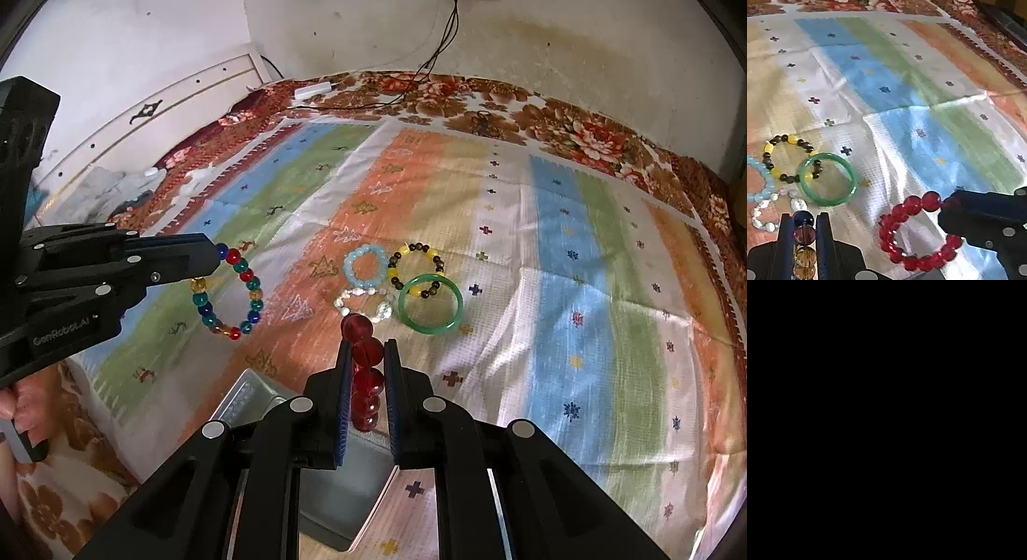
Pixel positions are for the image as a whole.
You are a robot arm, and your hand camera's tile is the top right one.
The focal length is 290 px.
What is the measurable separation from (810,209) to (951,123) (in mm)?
314

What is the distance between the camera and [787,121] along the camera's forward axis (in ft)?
1.320

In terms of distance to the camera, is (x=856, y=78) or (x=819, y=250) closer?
(x=819, y=250)

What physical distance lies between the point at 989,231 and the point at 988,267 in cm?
22.9

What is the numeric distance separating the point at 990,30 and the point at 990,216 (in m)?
1.061

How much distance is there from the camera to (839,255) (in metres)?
0.088

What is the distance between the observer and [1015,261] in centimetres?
12.3

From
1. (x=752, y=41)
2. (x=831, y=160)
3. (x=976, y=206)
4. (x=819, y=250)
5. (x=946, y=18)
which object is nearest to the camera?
(x=819, y=250)

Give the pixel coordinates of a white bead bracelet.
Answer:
(773, 212)

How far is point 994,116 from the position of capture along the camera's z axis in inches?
23.72

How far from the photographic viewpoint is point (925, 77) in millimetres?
624

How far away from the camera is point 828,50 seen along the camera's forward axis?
59.0cm

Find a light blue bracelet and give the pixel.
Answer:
(748, 180)

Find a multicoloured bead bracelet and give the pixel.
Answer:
(802, 256)

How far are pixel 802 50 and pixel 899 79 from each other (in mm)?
209

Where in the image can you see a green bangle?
(828, 180)

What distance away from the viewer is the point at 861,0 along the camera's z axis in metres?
0.874

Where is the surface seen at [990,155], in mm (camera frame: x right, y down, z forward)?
(189, 25, 496)

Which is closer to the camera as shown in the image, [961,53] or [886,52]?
[886,52]

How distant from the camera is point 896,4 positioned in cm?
94.2

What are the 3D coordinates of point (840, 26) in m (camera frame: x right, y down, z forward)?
(-0.108, -0.296, 0.700)
